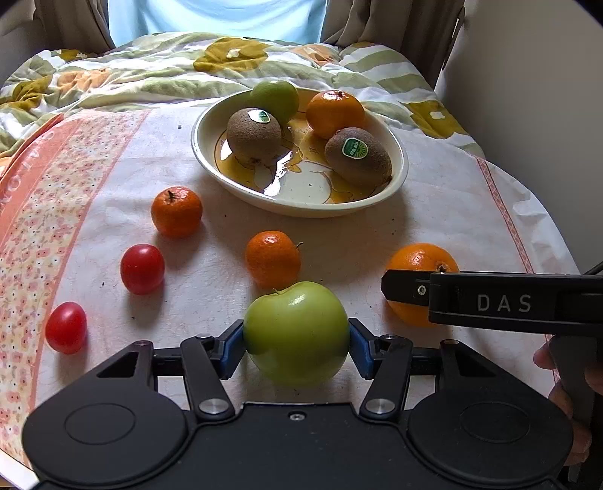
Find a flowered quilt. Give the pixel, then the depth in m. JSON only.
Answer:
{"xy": [189, 72], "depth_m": 0.711}

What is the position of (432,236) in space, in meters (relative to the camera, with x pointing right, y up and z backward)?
(0.127, 0.024, -0.241)

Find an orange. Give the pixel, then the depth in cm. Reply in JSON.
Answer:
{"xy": [334, 113], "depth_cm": 24.7}

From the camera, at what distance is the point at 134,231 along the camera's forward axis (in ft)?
0.65

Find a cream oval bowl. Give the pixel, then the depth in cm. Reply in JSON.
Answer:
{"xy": [302, 205], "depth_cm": 18.6}

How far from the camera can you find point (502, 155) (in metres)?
0.77

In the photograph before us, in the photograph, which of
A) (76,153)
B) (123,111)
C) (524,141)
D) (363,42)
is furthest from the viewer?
(363,42)

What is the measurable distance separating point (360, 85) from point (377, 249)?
729mm

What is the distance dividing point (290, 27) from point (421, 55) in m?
0.67

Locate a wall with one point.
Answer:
(528, 113)

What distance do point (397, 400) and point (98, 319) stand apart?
18.9 centimetres

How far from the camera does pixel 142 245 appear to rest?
167 mm

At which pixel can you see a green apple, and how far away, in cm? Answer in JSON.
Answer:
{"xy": [296, 334], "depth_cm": 11.6}

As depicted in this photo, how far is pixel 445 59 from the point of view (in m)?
0.96

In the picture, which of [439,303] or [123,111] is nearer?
[439,303]

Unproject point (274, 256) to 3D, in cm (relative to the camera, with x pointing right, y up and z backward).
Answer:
(-1.3, 0.3, -17.0)

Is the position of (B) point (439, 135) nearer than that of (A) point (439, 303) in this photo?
No

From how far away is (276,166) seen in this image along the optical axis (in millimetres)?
248

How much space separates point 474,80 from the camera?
83.1 centimetres

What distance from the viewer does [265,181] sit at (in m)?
0.24

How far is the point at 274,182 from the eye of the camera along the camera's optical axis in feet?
0.78

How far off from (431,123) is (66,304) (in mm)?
935
